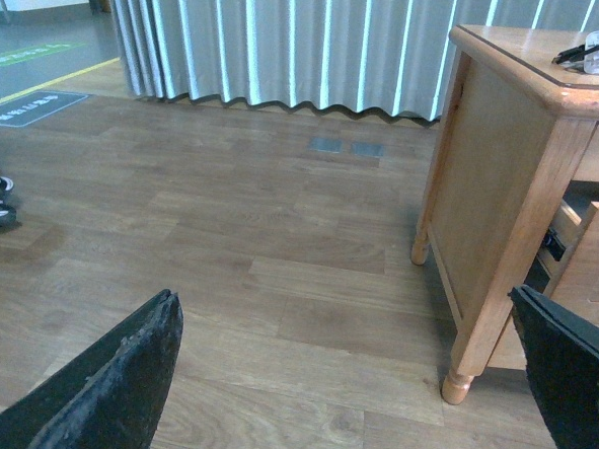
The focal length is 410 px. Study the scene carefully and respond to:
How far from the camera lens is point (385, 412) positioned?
67.1 centimetres

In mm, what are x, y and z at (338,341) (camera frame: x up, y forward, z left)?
(-231, 800, -76)

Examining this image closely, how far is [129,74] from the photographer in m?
2.087

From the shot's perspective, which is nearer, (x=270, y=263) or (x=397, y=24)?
(x=270, y=263)

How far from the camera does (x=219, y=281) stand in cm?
95.2

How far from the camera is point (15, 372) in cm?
72.3

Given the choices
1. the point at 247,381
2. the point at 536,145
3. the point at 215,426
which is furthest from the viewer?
the point at 247,381

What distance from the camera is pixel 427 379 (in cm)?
72.5

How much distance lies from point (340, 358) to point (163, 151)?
1198 mm

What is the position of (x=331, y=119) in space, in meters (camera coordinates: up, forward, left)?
(0.518, 1.985, -0.160)

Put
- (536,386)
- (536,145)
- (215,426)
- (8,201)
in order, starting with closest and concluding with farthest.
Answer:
(536,386) < (536,145) < (215,426) < (8,201)

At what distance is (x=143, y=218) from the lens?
46.46 inches

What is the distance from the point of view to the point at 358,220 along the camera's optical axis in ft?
3.941

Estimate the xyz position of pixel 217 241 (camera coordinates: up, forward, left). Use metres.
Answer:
(-0.046, 1.088, 0.220)

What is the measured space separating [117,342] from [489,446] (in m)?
0.713

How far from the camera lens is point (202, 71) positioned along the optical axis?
2036mm

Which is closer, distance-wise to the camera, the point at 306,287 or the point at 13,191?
the point at 306,287

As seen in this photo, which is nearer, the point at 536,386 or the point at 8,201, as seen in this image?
the point at 536,386

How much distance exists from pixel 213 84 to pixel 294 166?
861 millimetres

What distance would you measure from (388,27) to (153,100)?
1.299 m

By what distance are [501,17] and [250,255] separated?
1.559 meters

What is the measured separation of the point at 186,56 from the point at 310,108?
663 mm

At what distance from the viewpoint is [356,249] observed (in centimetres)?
107.2
